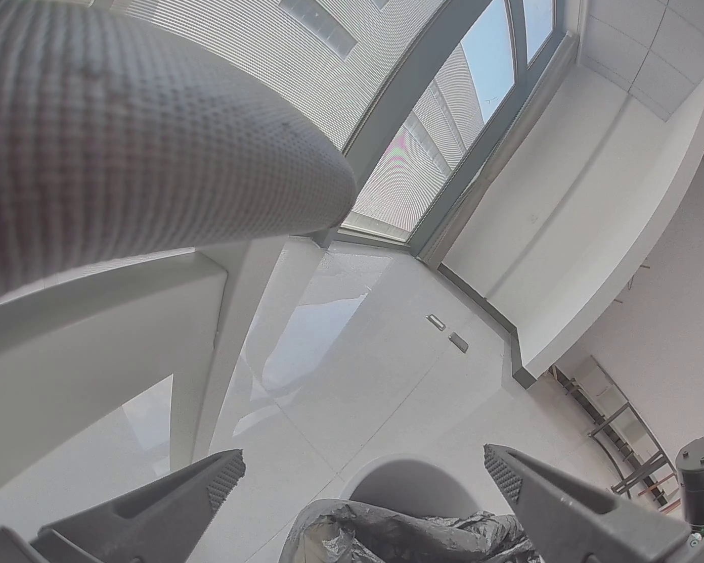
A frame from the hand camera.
Measured point to point, the surface at (408, 289) and the surface at (503, 299) are 153 cm apart.
From where the picture was taken, the surface at (289, 464) is about 38 cm away.
The Euclidean distance from the surface at (216, 376) to the surface at (297, 245) measures 113 cm.
In this image, the depth of the surface at (408, 289) is roughly 161 cm.
distance from the surface at (438, 456) to the surface at (272, 496) is roughly 45 cm
